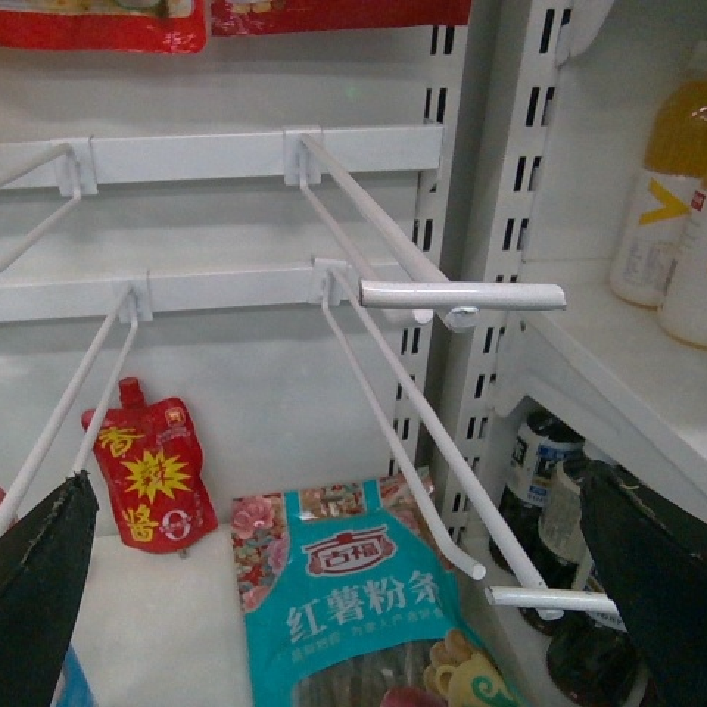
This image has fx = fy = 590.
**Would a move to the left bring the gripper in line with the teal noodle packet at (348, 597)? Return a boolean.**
false

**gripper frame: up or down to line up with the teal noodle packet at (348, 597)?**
down

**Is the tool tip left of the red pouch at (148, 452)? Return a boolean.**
false

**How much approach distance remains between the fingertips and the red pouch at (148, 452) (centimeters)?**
approximately 34.2 cm

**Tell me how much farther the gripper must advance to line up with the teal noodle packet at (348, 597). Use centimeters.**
approximately 23.3 cm

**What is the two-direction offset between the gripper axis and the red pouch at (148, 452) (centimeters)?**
12.6 cm to the left / 26.2 cm down

